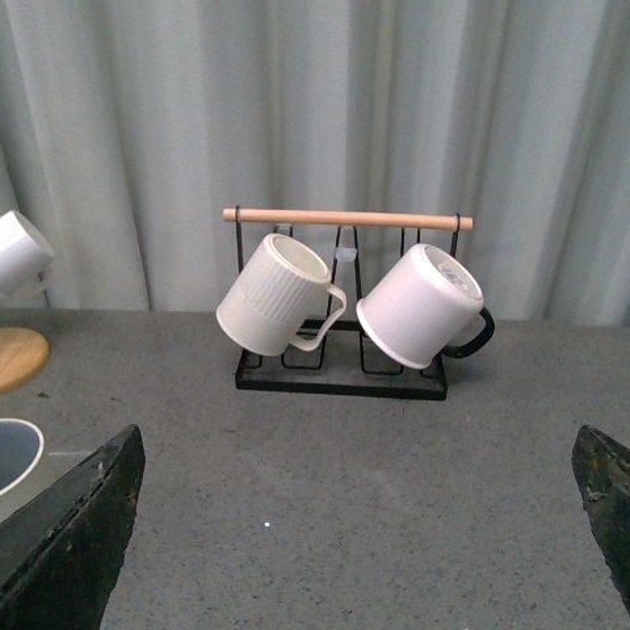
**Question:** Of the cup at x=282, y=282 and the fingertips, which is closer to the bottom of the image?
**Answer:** The fingertips

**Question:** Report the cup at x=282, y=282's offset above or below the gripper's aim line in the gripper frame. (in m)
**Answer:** Down by 0.138 m

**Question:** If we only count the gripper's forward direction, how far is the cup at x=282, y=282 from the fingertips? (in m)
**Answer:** 0.353 m

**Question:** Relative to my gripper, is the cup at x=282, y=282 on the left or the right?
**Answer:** Left

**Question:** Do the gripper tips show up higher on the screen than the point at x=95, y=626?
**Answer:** Yes

